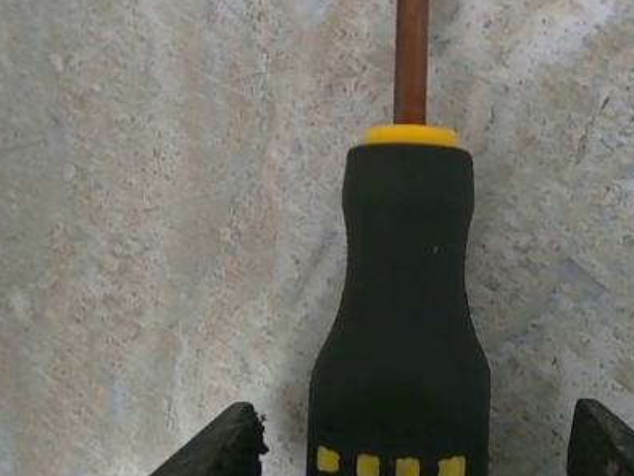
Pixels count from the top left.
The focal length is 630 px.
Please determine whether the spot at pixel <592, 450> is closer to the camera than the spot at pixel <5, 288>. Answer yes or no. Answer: Yes
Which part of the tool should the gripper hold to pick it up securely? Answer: The thick dark handle.
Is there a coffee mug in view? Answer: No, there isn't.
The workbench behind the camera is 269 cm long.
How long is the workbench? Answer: The workbench is 269 cm long.
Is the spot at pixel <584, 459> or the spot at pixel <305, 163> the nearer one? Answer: The spot at pixel <584, 459>
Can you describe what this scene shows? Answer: A screwdriver with a dark handle, a yellow collar and a brownish metal shaft lies on a rough, mottled grey and tan surface. There are yellow marks near the bottom of the handle. Dark gripper fingertips show at the lower edge of the view.
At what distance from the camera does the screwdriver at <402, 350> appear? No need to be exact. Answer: 83 mm
